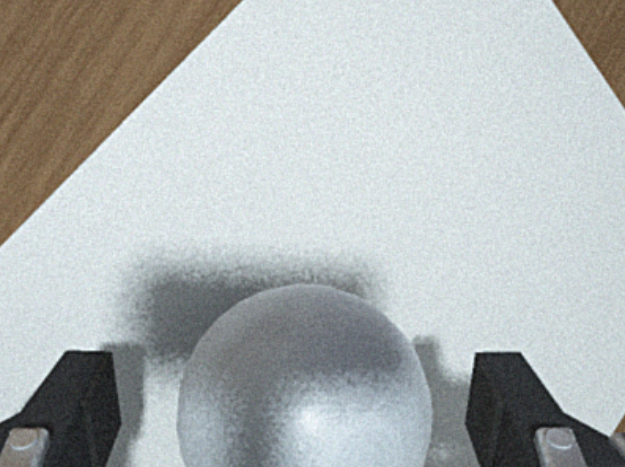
Need the farther of the surface at 139,7 and the ball at pixel 304,417 from the camera. Tell me briefly.
Answer:
The surface at 139,7.
Need the farther of the surface at 343,264 and the surface at 35,235 from the camera. Tell me briefly.
Answer:
The surface at 343,264.
Need the farther of the surface at 251,214 and the surface at 462,252 from the camera. Tell me briefly.
Answer:
The surface at 462,252.
Need the farther of the surface at 336,44 and the surface at 122,3 from the camera. Tell me briefly.
Answer:
The surface at 336,44.
Say how far the surface at 251,214 is from the ball at pixel 304,417. Tell me briefly.
Answer:
Looks like 74 mm.
